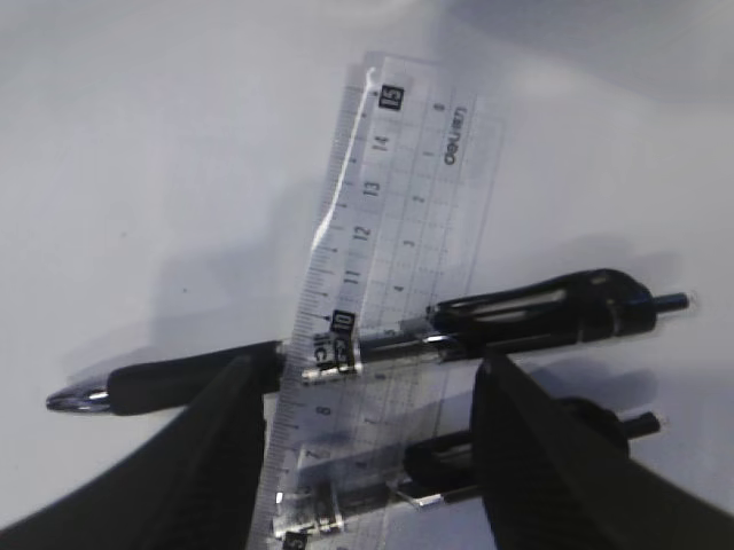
(1) Is a rightward move in the image the correct choice for getting from the pen at x=598, y=304 to the ruler at x=416, y=148?
Solution: No
(2) Pulling a blind down over this picture from the top, which disappears first: the ruler at x=416, y=148 or the pen at x=598, y=304?
Solution: The ruler
(3) Suppose the pen at x=598, y=304 is slid to the right in the camera's view while the gripper stays still. Relative to the gripper, is the pen at x=598, y=304 moving away from it or toward it?
Solution: Away from it
